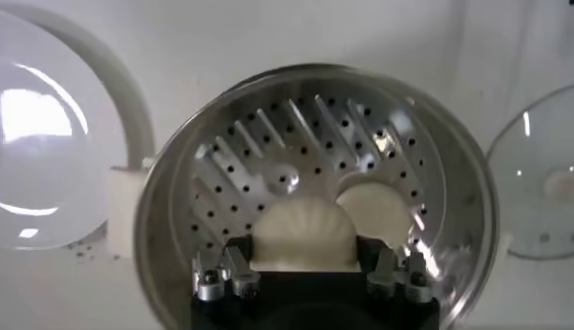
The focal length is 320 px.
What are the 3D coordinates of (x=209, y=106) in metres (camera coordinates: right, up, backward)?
(-0.052, 0.039, -0.213)

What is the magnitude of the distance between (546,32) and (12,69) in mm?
694

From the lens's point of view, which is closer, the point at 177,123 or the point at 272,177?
the point at 272,177

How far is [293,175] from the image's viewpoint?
30.6cm

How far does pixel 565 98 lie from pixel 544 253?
10.27 inches

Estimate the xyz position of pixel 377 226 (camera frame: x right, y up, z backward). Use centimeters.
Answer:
(8.2, -5.6, -28.4)

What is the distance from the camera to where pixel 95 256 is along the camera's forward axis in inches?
19.04

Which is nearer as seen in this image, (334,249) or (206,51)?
(334,249)

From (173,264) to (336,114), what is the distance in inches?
8.18

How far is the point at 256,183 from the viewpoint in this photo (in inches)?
12.10

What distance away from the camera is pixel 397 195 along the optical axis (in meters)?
0.30

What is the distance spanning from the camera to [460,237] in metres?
0.30

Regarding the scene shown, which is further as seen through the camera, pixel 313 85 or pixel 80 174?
pixel 80 174

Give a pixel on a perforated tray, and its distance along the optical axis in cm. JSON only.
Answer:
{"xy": [267, 144], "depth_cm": 29.6}

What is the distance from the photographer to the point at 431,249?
0.33m

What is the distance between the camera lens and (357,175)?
12.12 inches

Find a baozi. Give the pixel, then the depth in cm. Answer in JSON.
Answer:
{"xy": [303, 230], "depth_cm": 22.5}

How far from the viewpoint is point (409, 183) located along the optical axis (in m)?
0.31

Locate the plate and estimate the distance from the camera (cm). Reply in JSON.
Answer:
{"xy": [36, 134], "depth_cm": 42.3}

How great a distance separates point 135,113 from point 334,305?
0.39 meters
